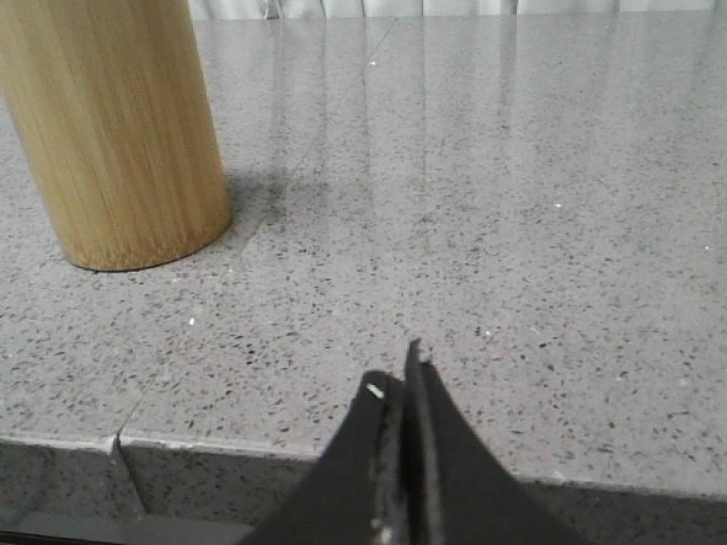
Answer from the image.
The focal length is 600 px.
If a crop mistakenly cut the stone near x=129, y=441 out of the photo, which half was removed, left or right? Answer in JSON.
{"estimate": "left"}

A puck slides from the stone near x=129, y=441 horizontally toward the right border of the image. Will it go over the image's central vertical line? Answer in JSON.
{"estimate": "yes"}

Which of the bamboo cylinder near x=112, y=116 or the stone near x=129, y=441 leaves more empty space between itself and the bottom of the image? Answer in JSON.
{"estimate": "the bamboo cylinder"}

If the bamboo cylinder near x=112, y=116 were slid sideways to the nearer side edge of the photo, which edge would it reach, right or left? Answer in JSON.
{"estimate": "left"}

